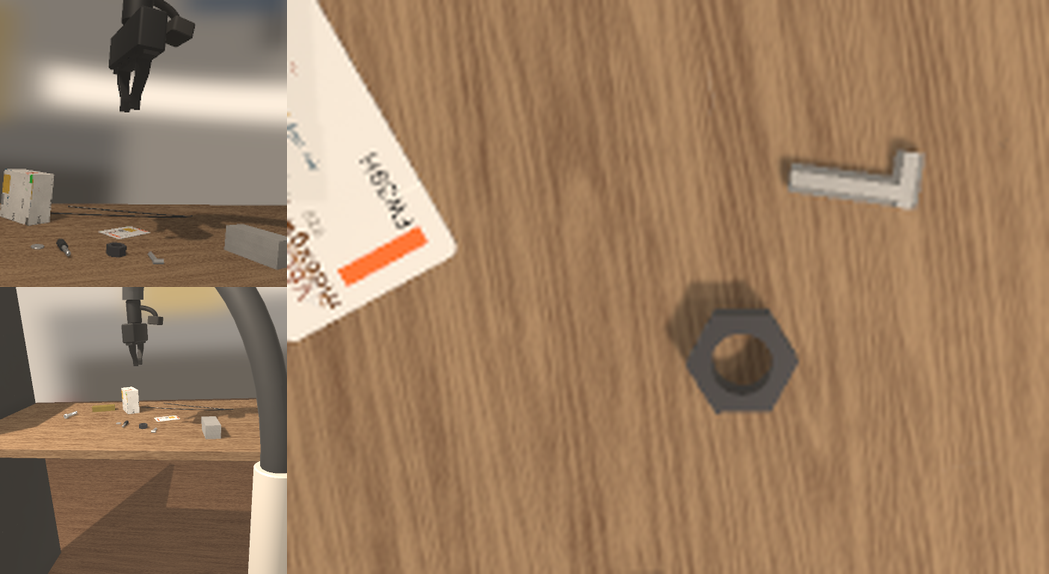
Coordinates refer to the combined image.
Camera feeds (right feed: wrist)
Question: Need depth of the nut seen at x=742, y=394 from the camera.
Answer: 31.5 cm

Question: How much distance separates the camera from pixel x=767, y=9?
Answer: 31.5 cm

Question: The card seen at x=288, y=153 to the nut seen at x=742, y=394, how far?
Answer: 13.6 cm

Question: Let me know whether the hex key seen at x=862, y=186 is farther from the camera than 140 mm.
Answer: Yes

